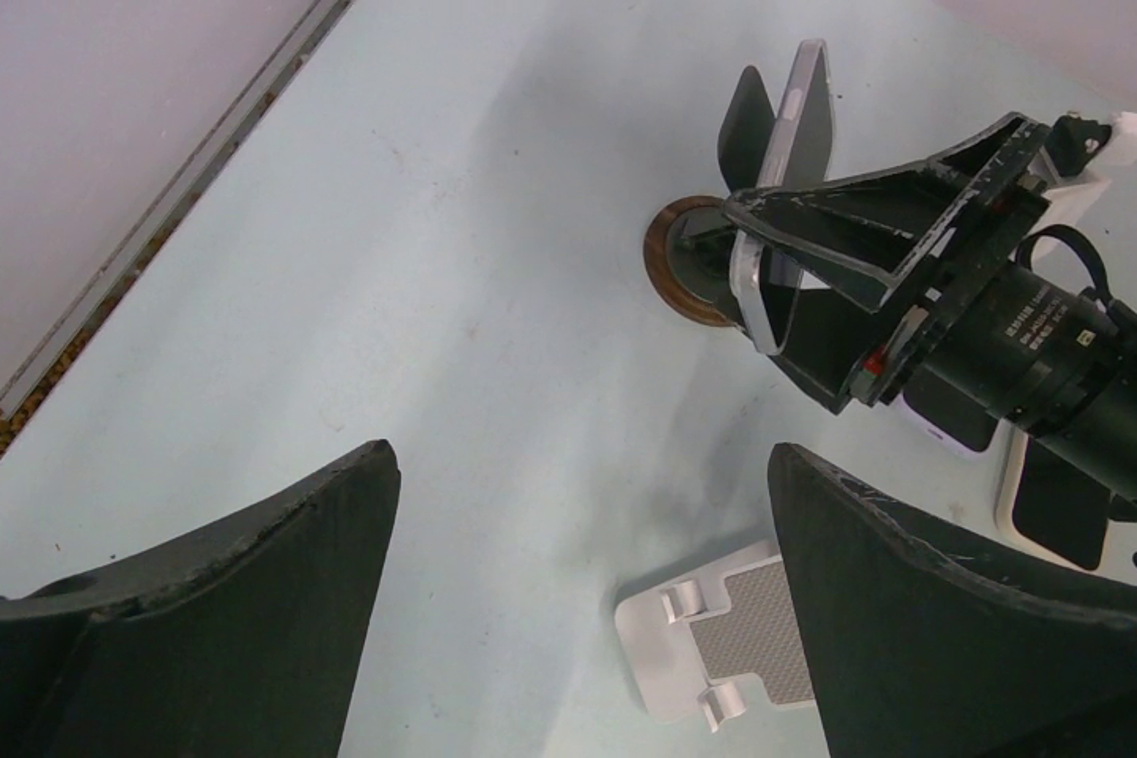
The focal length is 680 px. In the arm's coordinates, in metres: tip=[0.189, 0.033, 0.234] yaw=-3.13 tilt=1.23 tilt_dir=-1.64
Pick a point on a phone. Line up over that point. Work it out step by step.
Phone: at (1054, 501)
Where the gripper would land: (491, 553)
Error right in the picture ≈ 0.364 m
Error up in the picture ≈ 0.036 m
Picture right, in the arm's axes = (cos(yaw), sin(yaw)) = (cos(-3.13), sin(-3.13)) = (-1.000, -0.012)
Picture up, in the arm's axes = (-sin(yaw), cos(yaw)) = (0.012, -1.000)
Move = error right · picture right + error up · picture up = 0.364 · (-1.000, -0.012) + 0.036 · (0.012, -1.000) = (-0.364, -0.040) m
Goal = tip + move = (0.189, 0.033) + (-0.364, -0.040) = (-0.175, -0.007) m
Distance to move = √((-0.364)² + (-0.040)²) = 0.366 m
Lined up already (within 0.02 m)? 0.366 ≥ 0.02, so no
